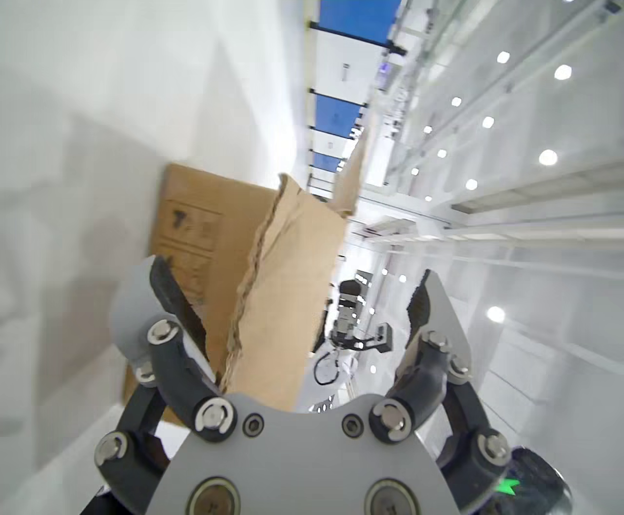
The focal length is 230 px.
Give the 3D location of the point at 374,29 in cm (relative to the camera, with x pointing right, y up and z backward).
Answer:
(82.2, 272.5, -255.3)

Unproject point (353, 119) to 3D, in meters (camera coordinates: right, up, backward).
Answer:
(0.911, 2.642, -4.220)

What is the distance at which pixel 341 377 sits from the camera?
593mm

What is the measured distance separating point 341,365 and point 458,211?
28.372 feet

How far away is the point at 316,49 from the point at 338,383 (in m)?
3.968

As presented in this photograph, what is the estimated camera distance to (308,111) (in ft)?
13.980

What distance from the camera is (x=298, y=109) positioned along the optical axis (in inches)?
137.15

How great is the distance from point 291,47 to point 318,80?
49.07 inches

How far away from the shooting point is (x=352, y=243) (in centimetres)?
1039.5

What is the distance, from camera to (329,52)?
9.821ft

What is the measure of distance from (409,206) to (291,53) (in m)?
6.136

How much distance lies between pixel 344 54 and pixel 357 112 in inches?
44.72

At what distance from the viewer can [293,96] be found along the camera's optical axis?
9.933 feet

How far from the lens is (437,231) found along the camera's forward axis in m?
7.404

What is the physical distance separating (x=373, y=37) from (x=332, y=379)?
3.728 meters

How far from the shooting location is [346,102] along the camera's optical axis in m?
3.833

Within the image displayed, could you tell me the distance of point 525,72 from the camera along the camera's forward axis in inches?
137.18

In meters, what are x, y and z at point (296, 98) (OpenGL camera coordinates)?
(-0.104, 2.310, -3.196)
